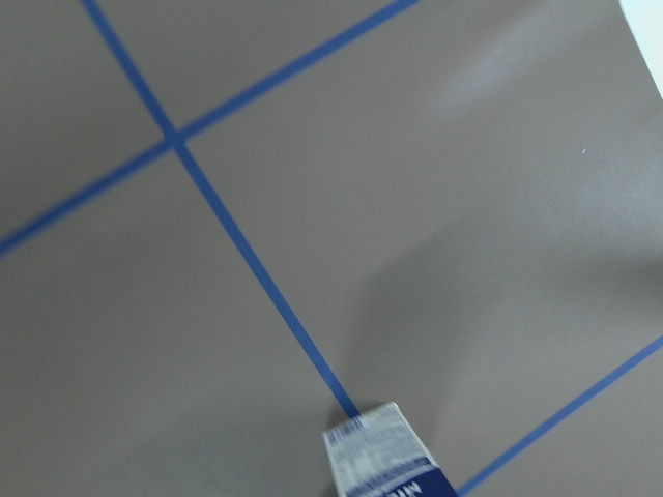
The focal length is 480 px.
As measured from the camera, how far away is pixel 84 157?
0.373 meters

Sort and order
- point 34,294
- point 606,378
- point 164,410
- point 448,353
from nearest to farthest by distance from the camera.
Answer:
point 34,294 < point 164,410 < point 448,353 < point 606,378

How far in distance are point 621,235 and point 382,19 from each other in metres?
0.293

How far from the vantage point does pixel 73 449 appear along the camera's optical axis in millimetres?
391

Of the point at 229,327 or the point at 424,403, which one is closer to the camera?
the point at 229,327

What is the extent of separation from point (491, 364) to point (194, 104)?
344mm

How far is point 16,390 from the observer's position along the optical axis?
378 millimetres

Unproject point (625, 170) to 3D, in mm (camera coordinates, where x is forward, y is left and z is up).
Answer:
(443, -270, 75)

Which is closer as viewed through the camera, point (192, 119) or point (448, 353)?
point (192, 119)

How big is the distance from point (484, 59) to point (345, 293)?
0.769 feet

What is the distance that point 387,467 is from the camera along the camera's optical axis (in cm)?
34.8

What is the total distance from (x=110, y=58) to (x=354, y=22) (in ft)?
0.639

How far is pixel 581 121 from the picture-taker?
43.3cm

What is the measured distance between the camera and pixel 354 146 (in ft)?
1.321

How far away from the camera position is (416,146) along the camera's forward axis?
0.410m

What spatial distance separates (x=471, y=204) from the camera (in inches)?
16.73

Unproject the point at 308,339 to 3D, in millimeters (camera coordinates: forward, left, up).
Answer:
(413, 20, -75)

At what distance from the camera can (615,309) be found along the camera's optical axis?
0.456 meters

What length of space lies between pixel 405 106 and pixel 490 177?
0.323 ft

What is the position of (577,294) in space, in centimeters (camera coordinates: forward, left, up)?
(44.9, -22.9, -4.0)

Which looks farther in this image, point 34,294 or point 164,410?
point 164,410

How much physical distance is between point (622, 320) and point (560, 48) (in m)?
0.259

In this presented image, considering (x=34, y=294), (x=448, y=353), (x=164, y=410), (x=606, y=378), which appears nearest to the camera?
(x=34, y=294)
